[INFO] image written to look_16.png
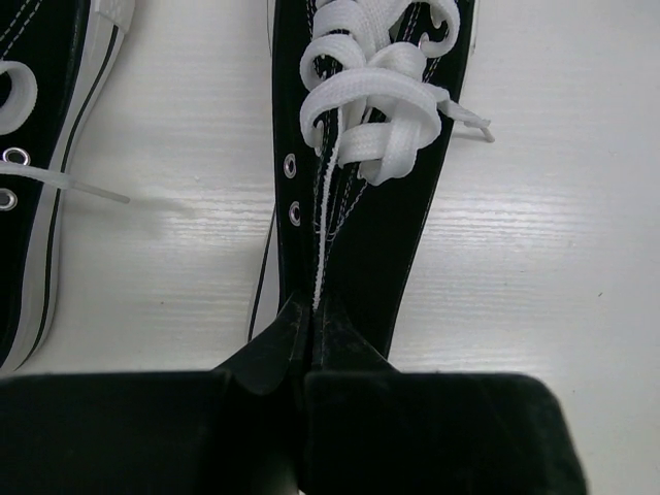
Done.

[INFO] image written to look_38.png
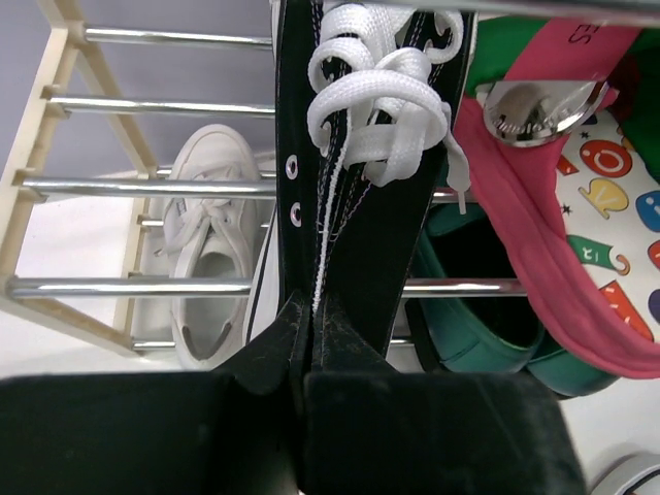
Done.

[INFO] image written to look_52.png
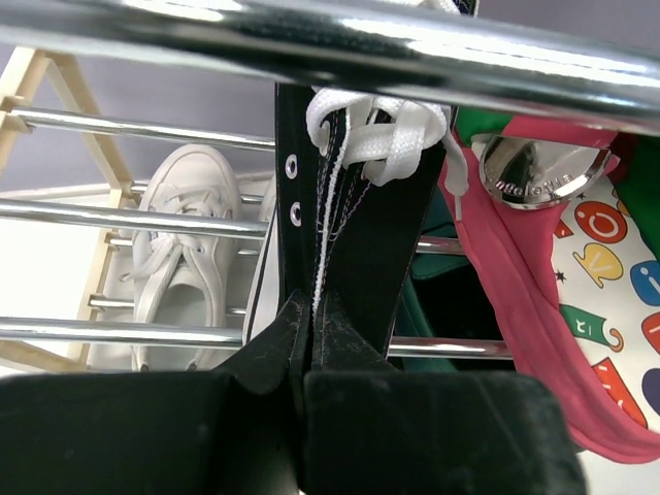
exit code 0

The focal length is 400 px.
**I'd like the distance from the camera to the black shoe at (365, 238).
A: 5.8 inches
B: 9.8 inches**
A

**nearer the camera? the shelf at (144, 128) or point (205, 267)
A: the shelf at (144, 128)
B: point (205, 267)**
A

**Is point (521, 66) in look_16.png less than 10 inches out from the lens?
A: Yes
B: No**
A

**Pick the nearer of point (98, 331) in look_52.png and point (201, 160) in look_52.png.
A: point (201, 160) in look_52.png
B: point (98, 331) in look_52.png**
B

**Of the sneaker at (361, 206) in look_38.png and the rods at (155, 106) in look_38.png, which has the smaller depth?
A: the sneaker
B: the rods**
A

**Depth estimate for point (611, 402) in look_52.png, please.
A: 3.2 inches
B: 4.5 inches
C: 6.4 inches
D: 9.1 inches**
C

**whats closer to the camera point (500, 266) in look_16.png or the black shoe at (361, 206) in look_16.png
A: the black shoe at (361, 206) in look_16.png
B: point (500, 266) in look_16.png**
A

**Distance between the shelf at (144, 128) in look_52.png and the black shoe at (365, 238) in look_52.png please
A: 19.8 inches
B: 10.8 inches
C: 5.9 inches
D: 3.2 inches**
C

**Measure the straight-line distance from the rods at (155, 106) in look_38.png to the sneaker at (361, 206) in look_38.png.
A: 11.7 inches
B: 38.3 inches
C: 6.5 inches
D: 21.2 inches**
C

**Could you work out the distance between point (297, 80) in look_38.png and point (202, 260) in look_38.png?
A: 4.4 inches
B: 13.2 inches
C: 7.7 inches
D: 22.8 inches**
C

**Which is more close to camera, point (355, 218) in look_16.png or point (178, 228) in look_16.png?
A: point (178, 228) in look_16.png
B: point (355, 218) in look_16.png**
B

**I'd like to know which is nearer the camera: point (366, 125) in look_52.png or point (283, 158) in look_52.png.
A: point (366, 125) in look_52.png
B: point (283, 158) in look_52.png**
A

